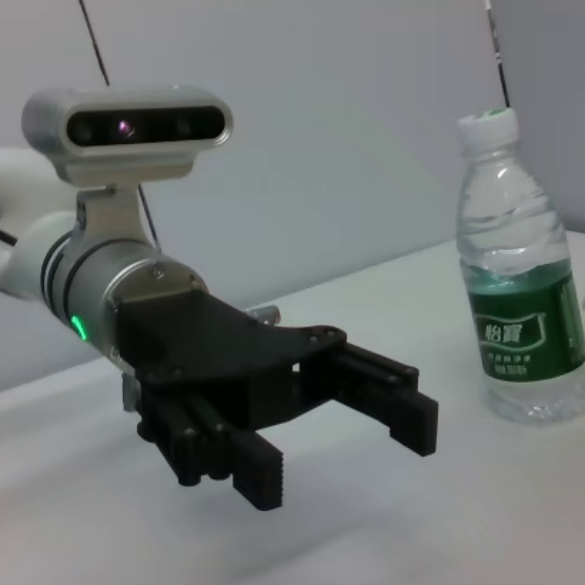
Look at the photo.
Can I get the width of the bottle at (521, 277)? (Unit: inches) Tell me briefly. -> The bottle at (521, 277) is approximately 2.3 in in width.
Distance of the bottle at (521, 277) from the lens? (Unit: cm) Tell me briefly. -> The camera sees the bottle at (521, 277) at a depth of 47.3 cm.
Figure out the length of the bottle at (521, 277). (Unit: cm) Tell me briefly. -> A ruler laid along the bottle at (521, 277) would read about 18.0 cm.
